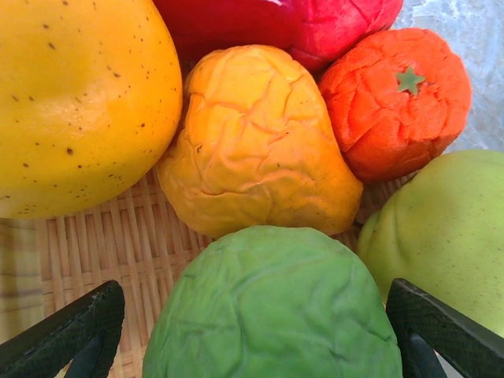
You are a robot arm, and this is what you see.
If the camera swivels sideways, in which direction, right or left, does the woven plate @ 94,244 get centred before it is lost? left
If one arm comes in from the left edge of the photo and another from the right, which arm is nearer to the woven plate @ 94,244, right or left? left
